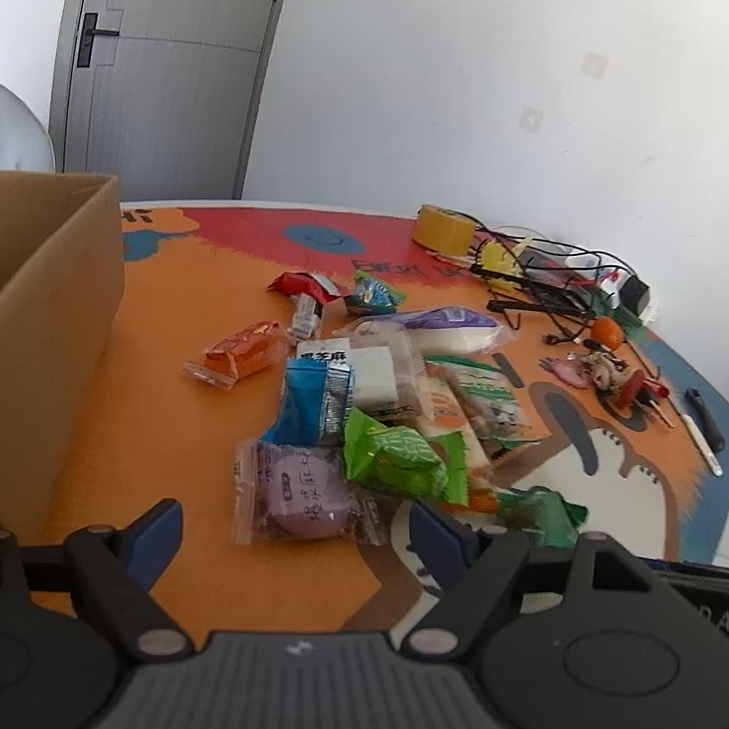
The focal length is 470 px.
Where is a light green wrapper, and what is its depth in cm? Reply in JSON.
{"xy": [398, 458], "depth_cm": 19.1}
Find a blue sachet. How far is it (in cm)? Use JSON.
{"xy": [310, 399], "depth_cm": 20.0}
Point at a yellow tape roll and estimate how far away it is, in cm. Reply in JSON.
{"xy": [444, 231], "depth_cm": 55.9}
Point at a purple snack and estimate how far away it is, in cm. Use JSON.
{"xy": [304, 492], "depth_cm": 18.8}
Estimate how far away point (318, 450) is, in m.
0.20
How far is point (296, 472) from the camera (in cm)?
19.3
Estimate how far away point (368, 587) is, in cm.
18.4
